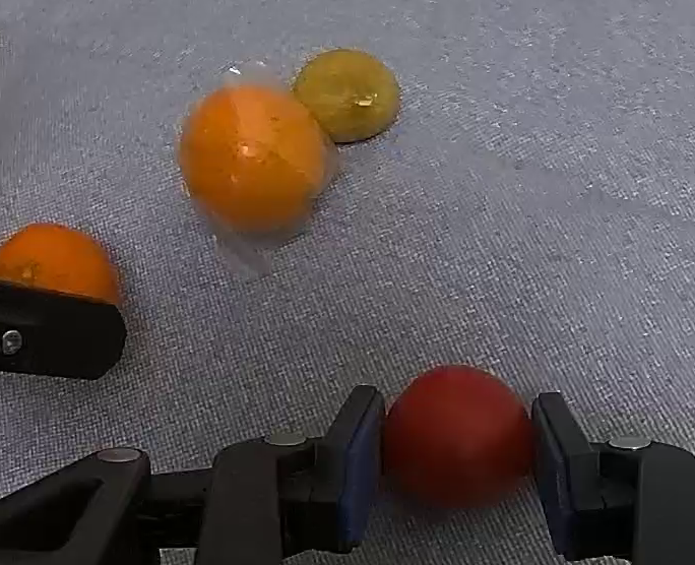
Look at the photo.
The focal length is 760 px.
**Question:** Looking at this photo, what's the depth of the spot at (6,145) (cm)?
**Answer:** 24.0 cm

**Question:** Along the viewing direction, how far away is the spot at (270,552) (cm)?
**Answer:** 7.5 cm

**Question:** What's the range from the camera to the spot at (619,92) (cm)?
**Answer:** 21.2 cm

**Question:** How far off is the spot at (270,552) from the spot at (527,277) (cm)?
**Answer:** 12.8 cm

